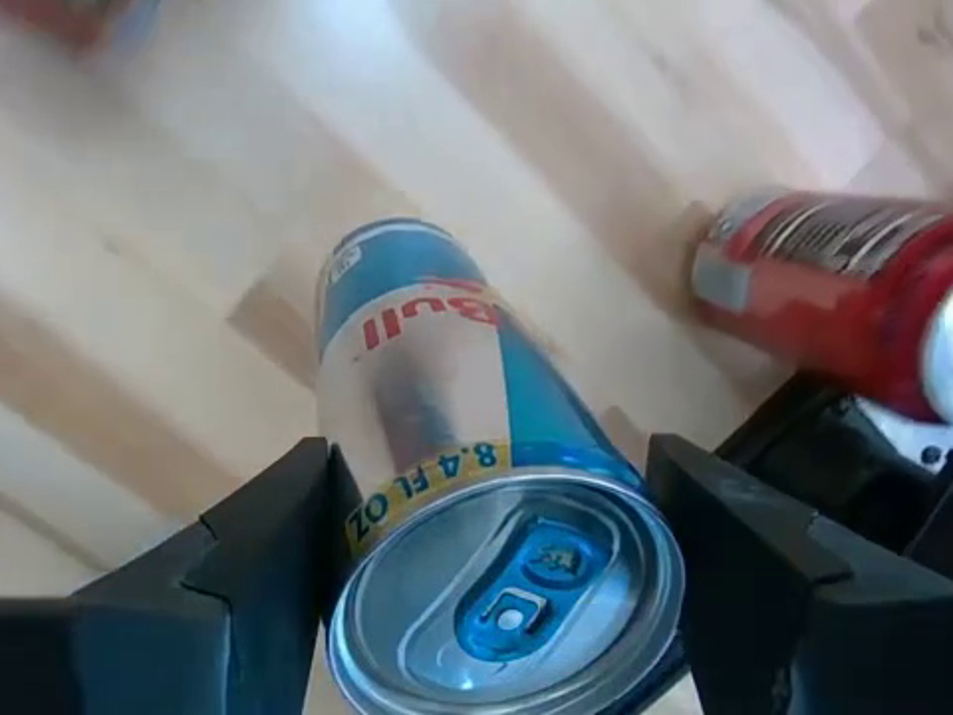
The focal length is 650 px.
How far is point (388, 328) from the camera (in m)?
0.11
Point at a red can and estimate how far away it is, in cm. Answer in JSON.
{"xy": [878, 288], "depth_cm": 17.8}
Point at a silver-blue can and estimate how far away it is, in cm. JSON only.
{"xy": [505, 614], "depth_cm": 8.7}
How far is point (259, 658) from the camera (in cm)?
6.9
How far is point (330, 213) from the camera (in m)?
0.26
